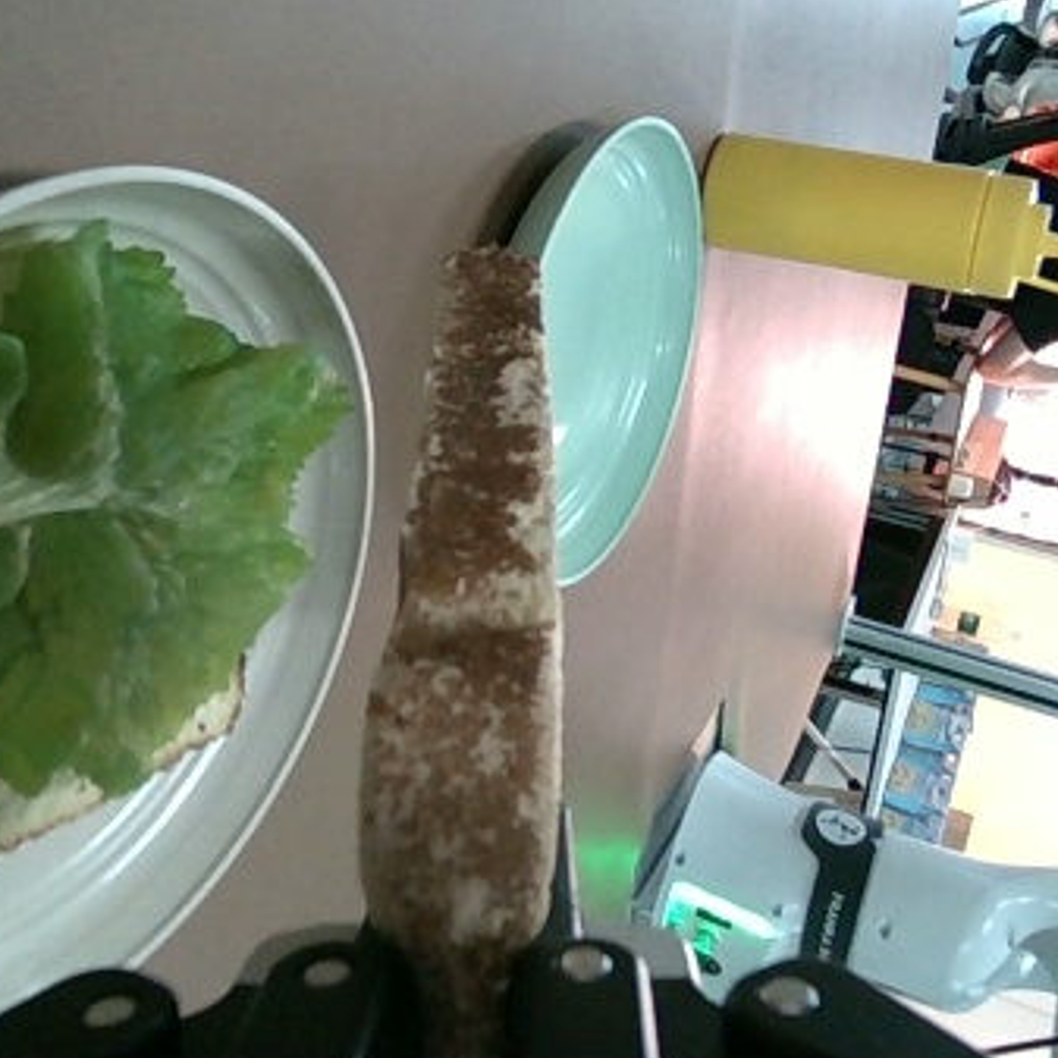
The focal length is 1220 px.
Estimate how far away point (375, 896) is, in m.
0.122
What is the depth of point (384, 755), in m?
0.122
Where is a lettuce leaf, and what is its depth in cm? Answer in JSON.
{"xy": [42, 497], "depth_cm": 22.2}
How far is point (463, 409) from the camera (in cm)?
16.7
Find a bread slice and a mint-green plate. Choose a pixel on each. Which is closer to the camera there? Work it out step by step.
Bread slice: at (463, 761), depth ~ 12.1 cm
Mint-green plate: at (613, 221), depth ~ 53.4 cm
Compare the depths: 12.1 < 53.4
Closer to the camera: bread slice
